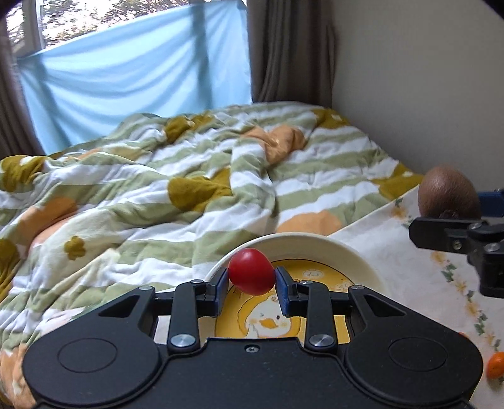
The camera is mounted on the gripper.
Depth comparison between the red cherry tomato near (251, 271) and the striped quilt near (149, 202): which is farther? Answer: striped quilt
Measure the straight-line distance from the red cherry tomato near (251, 271) to the striped quilt near (149, 202). In cm, please. Answer: 48.9
Tell me the width of the red cherry tomato near (251, 271) in the real world. In cm, please. Answer: 3.1
